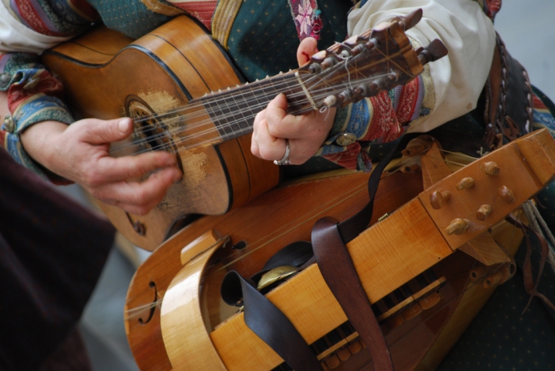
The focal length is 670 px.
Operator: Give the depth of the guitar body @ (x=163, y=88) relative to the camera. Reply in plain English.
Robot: I'd say 105.7 cm.
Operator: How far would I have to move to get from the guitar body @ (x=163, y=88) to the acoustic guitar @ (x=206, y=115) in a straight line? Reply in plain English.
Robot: Approximately 10.9 cm.
